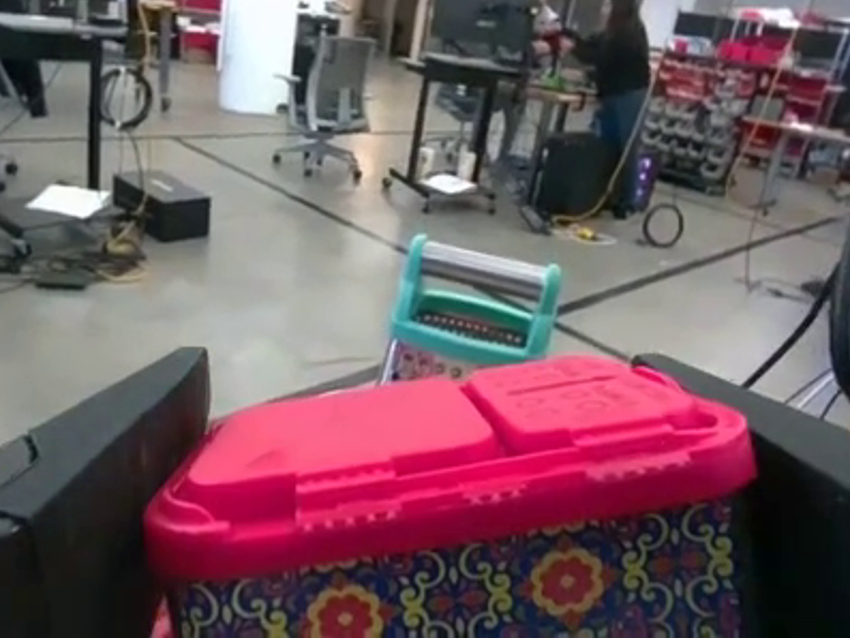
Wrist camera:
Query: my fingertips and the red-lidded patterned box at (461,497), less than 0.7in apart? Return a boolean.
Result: false
